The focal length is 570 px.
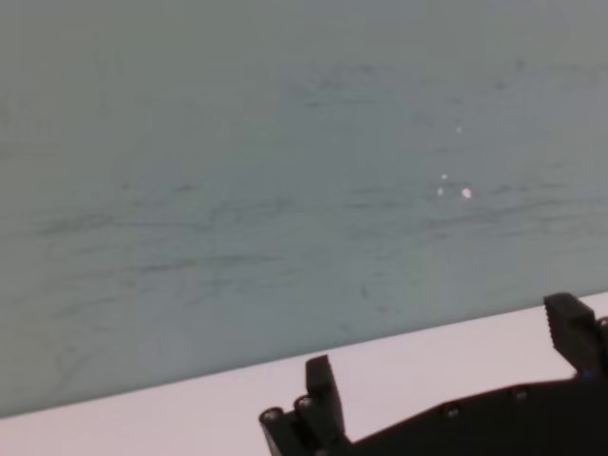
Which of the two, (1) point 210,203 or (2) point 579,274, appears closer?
(1) point 210,203

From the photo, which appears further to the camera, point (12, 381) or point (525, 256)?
point (525, 256)

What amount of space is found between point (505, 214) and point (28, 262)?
413 mm

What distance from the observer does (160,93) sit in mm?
436

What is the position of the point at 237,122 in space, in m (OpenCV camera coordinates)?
(-0.059, -0.093, 0.457)

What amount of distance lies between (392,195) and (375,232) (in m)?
0.036

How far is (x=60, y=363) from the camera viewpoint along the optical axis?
462 millimetres

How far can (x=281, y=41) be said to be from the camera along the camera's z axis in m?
0.452

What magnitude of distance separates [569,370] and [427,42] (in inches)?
11.32

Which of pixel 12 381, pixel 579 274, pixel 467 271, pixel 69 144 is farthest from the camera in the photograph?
pixel 579 274

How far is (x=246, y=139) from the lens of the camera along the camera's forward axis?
46.2cm

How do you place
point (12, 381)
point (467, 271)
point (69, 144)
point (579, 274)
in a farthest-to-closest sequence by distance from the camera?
point (579, 274) → point (467, 271) → point (12, 381) → point (69, 144)

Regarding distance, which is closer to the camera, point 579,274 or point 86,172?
point 86,172

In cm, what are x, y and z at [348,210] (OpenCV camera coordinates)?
(3.2, -2.5, 49.8)

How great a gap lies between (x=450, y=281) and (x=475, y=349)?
0.074 meters

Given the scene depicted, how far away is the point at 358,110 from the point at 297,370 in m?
0.226

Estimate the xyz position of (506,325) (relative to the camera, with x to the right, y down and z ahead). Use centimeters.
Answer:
(18.2, 8.1, 53.4)

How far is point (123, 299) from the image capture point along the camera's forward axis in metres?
0.464

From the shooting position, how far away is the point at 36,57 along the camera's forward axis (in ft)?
1.342

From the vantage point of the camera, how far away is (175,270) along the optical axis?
47.0 cm

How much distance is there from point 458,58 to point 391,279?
202 millimetres

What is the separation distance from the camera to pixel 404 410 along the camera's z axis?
0.406 m

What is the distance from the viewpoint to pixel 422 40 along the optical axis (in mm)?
483
